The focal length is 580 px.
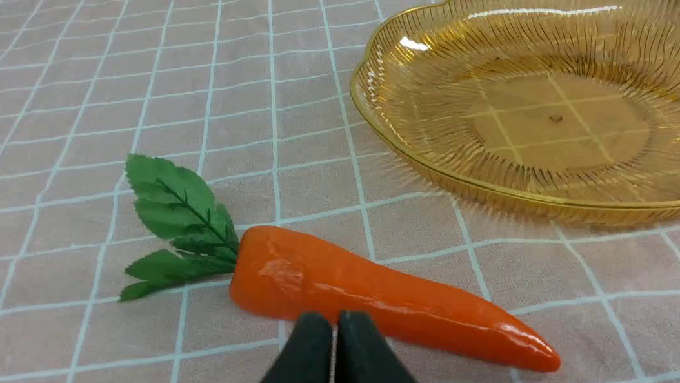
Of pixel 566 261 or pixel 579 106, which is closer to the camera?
pixel 566 261

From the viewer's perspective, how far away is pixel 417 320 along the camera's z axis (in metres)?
0.239

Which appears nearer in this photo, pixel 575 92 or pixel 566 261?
pixel 566 261

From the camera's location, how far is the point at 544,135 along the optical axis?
14.20 inches

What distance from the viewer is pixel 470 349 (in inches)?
9.31

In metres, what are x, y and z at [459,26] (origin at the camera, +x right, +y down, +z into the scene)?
(0.084, -0.116, 0.419)

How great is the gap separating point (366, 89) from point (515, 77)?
11.5cm

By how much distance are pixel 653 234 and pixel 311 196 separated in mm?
177

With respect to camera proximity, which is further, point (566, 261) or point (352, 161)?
point (352, 161)

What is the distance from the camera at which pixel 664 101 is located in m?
0.372

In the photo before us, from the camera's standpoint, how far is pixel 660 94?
1.242ft

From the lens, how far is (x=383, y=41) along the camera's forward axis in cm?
39.4

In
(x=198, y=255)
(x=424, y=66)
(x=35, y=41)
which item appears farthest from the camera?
(x=35, y=41)

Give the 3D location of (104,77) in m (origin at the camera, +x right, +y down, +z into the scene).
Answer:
(-0.191, -0.092, 0.470)

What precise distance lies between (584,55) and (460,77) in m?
0.085

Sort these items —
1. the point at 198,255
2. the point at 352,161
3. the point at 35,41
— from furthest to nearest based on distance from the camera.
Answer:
the point at 35,41
the point at 352,161
the point at 198,255

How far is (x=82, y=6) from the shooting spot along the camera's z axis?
587mm

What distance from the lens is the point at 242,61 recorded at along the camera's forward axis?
1.544 ft

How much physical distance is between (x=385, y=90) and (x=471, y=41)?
3.34 inches

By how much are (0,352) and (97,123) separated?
0.194 metres

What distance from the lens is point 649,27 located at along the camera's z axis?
1.299 feet

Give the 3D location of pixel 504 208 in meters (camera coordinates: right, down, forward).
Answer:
(0.086, 0.009, 0.308)

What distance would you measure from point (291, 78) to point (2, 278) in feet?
0.782
